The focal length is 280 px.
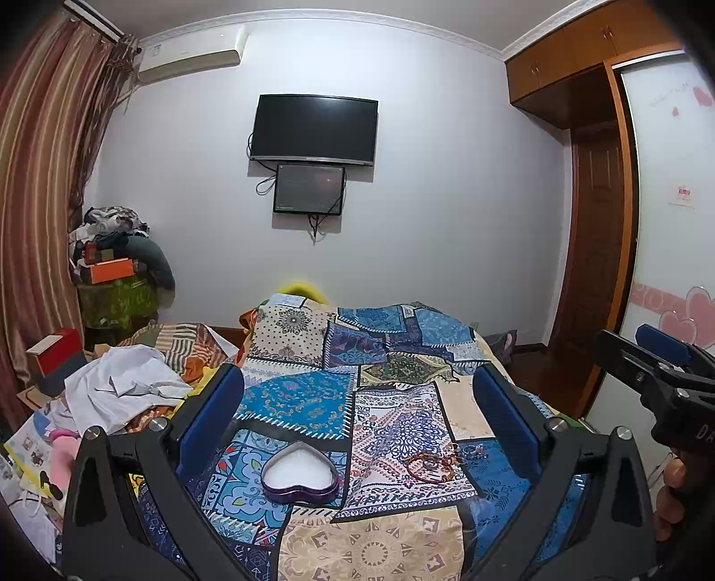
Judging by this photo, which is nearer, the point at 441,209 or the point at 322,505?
the point at 322,505

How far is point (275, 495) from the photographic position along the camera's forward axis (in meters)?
0.255

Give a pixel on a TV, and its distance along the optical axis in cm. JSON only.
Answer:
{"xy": [313, 130], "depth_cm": 137.2}

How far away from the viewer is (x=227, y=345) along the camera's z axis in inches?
40.21

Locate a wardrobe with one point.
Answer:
(595,268)

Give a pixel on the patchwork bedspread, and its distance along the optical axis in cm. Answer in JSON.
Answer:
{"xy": [393, 429], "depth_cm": 39.3}

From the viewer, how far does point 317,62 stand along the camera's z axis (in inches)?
51.53

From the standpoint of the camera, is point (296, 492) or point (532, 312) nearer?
point (296, 492)

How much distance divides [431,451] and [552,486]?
1.132 ft

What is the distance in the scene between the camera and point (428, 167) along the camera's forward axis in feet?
5.164

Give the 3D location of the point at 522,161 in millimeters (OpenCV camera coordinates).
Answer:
(1230, -953, 1633)

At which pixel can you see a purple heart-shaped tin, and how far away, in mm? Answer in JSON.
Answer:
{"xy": [298, 479], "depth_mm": 279}

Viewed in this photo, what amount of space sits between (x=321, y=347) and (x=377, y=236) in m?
1.010

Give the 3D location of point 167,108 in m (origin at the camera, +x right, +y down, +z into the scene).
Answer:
(-1.301, -1.223, 1.225)

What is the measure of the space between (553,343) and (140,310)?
3.023m

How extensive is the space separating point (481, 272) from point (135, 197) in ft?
8.123

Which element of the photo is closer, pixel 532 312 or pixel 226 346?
pixel 226 346

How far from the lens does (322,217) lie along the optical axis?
5.141 ft

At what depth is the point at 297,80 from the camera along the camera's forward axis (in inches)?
52.31

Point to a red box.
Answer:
(56, 358)

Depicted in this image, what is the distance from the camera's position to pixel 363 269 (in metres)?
1.679

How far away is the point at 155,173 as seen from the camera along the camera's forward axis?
1.325m
